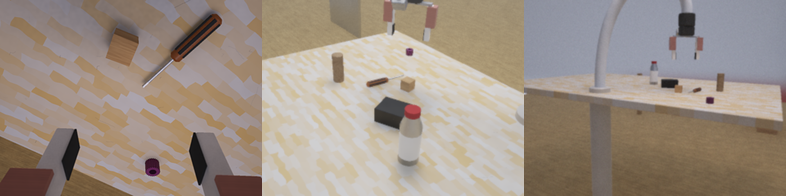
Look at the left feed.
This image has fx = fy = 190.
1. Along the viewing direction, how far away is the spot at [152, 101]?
29.7 cm
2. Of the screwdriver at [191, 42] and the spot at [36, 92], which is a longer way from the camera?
the spot at [36, 92]
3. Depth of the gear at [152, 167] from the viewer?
34.8 cm
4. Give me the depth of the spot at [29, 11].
23.1 cm
